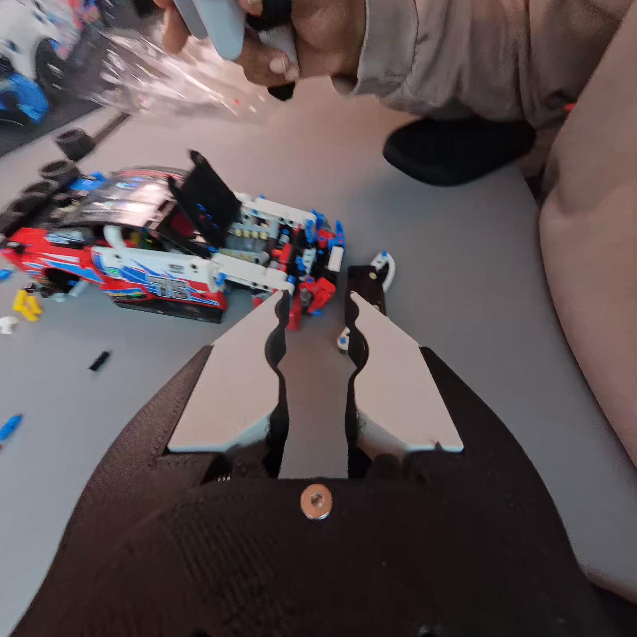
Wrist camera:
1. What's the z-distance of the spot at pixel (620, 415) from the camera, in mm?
161 mm
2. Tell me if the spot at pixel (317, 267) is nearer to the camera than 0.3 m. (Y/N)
Y
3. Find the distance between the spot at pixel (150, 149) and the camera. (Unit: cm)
38.7 cm
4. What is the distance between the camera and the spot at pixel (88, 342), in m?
0.216 m
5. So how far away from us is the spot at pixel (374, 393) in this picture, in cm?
7.7 cm
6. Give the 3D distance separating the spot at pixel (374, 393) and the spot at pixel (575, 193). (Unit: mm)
271 mm
